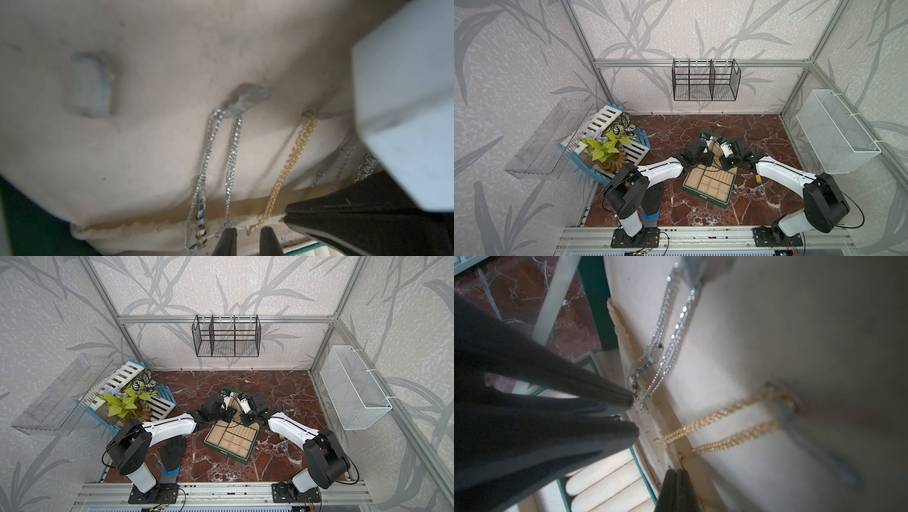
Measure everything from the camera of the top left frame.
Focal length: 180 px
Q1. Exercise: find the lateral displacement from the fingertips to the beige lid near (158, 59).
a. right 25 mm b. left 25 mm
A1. b

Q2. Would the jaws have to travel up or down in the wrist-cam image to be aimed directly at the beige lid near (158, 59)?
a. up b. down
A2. a

